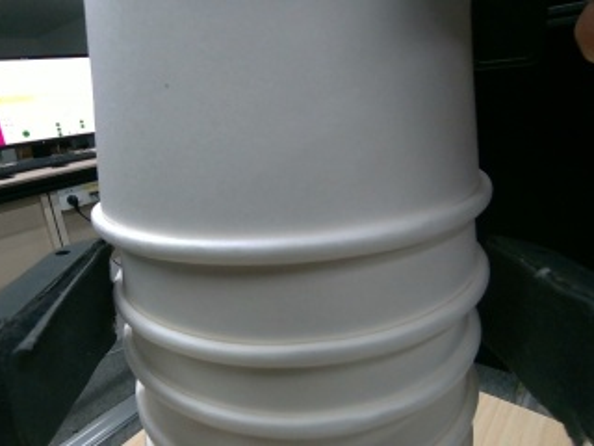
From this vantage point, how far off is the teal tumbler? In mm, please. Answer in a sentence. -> I don't see the teal tumbler anywhere in the frame.
Which one is closer to the lens, the surface at <38, 300> or the surface at <522, 422>, in this image? Answer in a sentence. -> Between the surface at <38, 300> and the surface at <522, 422>, the one more in the foreground is the surface at <38, 300>.
